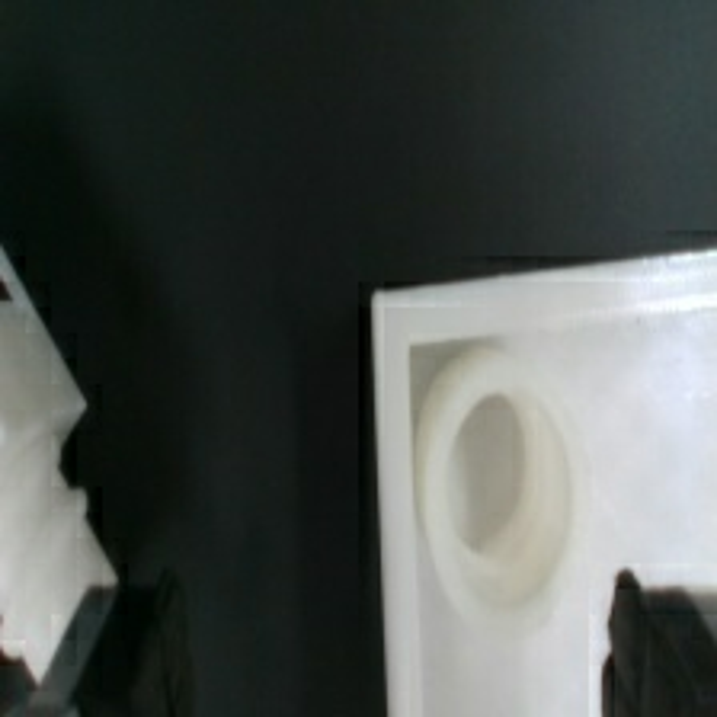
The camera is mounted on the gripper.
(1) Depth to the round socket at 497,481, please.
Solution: about 0.131 meters
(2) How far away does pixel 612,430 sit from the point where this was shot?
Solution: about 0.132 meters
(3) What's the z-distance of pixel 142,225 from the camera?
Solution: about 0.132 meters
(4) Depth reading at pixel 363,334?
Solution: about 0.132 meters
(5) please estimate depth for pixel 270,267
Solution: about 0.132 meters
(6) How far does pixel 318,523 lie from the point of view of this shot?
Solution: about 0.133 meters
